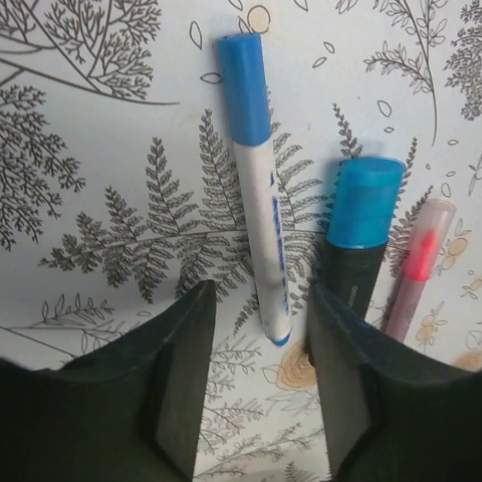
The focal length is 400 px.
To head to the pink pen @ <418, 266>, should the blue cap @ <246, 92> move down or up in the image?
Down
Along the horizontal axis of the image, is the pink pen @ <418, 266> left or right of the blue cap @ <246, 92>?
Right
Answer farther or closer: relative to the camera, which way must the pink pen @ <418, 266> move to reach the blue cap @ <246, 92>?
Closer
